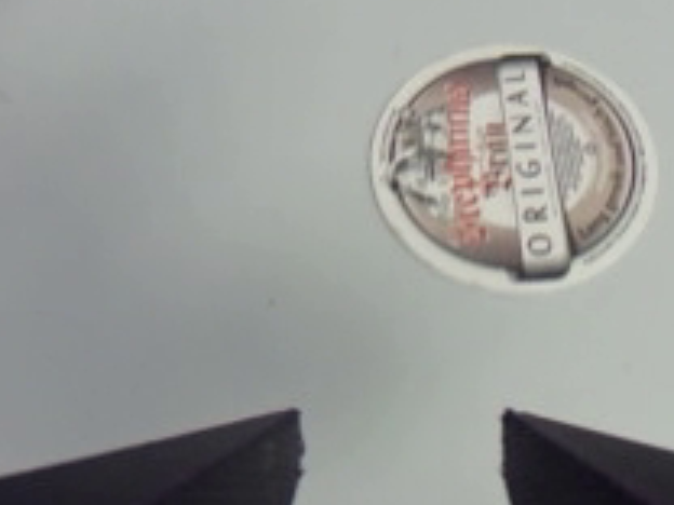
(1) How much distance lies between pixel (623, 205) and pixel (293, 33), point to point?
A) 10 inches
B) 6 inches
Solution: B
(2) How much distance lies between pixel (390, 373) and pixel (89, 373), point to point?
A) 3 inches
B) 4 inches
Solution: B
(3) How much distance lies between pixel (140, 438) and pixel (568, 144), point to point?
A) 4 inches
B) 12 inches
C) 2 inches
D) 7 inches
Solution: D
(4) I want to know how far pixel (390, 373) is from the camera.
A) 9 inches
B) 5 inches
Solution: A
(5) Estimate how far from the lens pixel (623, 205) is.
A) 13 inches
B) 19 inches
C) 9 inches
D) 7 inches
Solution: C
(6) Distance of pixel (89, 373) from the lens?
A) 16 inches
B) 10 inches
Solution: B
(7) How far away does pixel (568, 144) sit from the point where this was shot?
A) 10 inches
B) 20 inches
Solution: A
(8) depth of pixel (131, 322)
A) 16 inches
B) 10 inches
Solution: B
